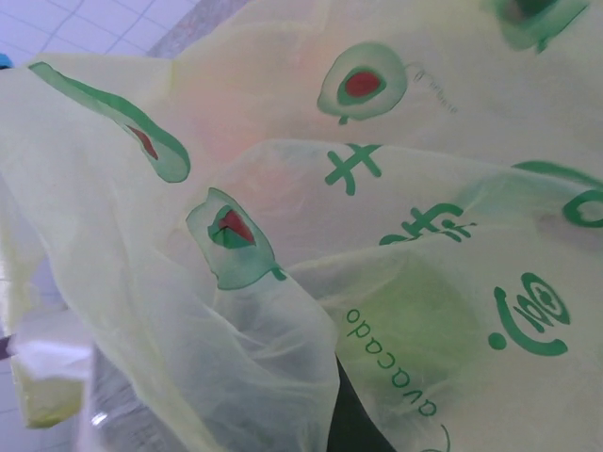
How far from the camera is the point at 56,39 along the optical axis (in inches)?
23.94

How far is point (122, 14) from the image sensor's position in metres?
0.566

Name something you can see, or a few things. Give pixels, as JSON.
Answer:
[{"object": "bag film", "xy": [424, 141]}]

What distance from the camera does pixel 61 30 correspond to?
59.0 cm

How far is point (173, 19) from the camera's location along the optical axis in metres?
0.574

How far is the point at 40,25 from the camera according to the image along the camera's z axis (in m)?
0.579

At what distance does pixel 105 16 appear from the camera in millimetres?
567

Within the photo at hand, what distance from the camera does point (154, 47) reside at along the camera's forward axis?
609mm

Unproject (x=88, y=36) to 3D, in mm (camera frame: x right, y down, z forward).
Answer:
(-360, -316, 604)

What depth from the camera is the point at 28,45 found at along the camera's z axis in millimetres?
619
